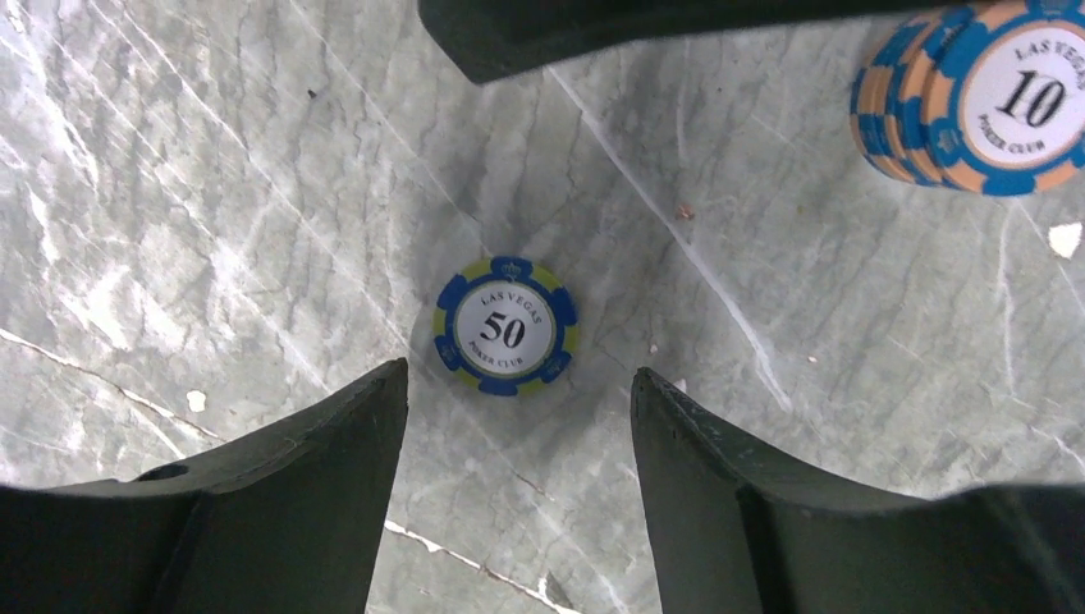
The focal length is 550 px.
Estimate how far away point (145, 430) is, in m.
0.168
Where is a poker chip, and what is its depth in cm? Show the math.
Pixel: (507, 310)
Opposite edges: (433, 326), (576, 326)
Size in the image = 576 − 433 = 143 px
Actual size ≈ 4.0 cm
Depth = focal length × actual size ÷ size in the image = 550 × 4.0 ÷ 143 = 15.4 cm
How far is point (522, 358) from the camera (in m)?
0.156
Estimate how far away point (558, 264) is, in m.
0.148
